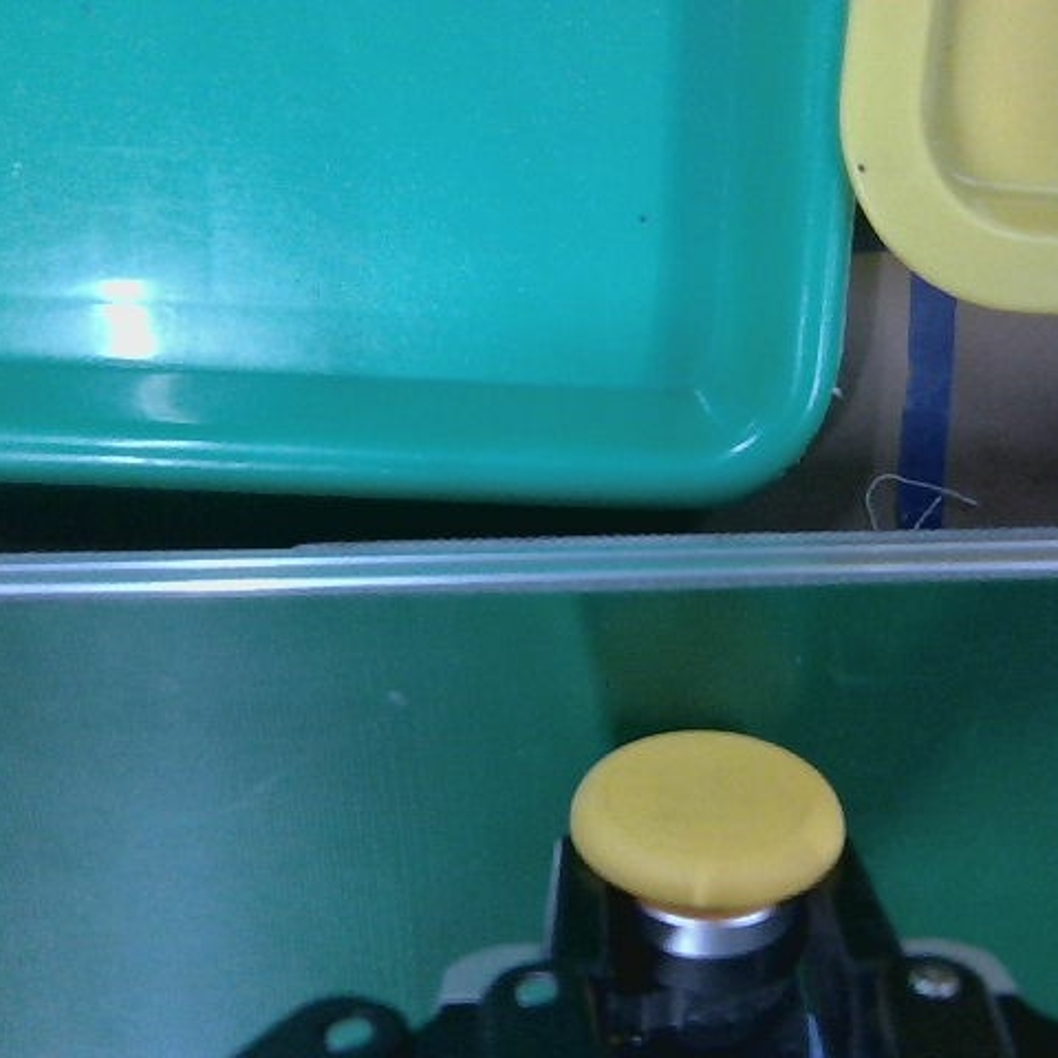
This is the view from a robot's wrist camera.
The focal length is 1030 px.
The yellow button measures 3.8 centimeters across.
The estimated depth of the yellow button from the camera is 14.2 centimeters.
